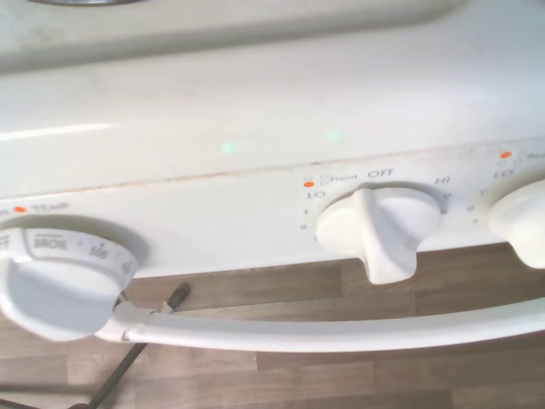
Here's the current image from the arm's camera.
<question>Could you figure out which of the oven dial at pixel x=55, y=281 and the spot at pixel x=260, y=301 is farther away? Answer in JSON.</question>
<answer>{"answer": "spot at pixel x=260, y=301"}</answer>
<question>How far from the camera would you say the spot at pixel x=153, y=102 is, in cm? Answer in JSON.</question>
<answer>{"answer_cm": 15}</answer>
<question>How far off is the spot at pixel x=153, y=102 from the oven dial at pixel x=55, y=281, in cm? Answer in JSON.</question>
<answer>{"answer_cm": 9}</answer>
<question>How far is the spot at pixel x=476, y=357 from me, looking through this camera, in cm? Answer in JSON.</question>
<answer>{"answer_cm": 109}</answer>
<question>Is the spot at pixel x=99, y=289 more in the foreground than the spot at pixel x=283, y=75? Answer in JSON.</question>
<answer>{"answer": false}</answer>
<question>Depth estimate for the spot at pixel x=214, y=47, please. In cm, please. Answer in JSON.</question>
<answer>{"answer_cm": 16}</answer>
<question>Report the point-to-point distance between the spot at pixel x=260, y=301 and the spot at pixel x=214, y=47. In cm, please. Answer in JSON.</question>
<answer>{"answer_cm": 98}</answer>
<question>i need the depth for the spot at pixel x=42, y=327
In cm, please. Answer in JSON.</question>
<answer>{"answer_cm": 19}</answer>
